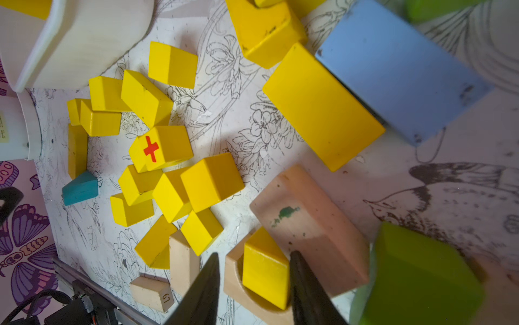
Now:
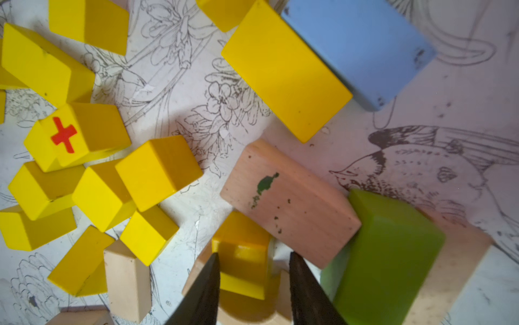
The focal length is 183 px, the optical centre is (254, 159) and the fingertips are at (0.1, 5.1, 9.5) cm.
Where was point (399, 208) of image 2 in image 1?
[439, 255]
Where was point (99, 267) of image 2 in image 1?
[166, 249]
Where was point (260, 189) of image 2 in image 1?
[281, 215]
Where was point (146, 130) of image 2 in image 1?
[204, 146]
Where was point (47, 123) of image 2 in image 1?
[142, 140]
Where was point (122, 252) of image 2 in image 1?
[181, 240]
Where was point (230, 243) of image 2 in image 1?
[258, 253]
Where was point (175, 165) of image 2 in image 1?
[221, 179]
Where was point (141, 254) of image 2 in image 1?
[194, 245]
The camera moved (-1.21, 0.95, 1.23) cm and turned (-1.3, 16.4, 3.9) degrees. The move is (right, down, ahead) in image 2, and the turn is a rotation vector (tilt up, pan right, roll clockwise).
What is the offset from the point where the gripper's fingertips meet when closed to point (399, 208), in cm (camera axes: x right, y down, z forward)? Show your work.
Match in image 1: (439, 255)
Lens distortion: small
Corrected for the turn = (439, 255) rotated by (1.3, -16.4, -3.9) degrees = (358, 223)
Disparity in x = 358 - 399 = -41 px
Pixels from centre = 358 - 254 = 104 px
Depth = (focal length · move right - pixels from centre · move ahead) / disparity = (183 · (-1.21) - 104 · 1.23) / (-41) = (-221.43 - 127.92) / (-41) = -349.35 / (-41) = 8.5 cm
Right of the camera ≈ 6.8 cm
Down from the camera ≈ 2.1 cm
From the fingertips = (right, down, depth) - fingertips = (6.8, 2.1, 8.5) - (0.1, 5.1, 9.5) = (6.7, -3.0, -1.0) cm
Would closing now pinch that exact spot? no
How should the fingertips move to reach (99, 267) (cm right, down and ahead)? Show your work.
Match in image 1: (166, 249)
Lens distortion: small
Corrected for the turn = (166, 249) rotated by (1.3, -16.4, -3.9) degrees = (99, 271)
Disparity in y = 271 - 267 = 4 px, too small to triangulate
Depth by eye ≈ 15.0 cm
Right of the camera ≈ -12.7 cm
Down from the camera ≈ 8.3 cm
From the fingertips = (right, down, depth) - fingertips = (-12.7, 8.3, 15.0) - (0.1, 5.1, 9.5) = (-12.8, 3.2, 5.5) cm
Would closing now pinch that exact spot? no
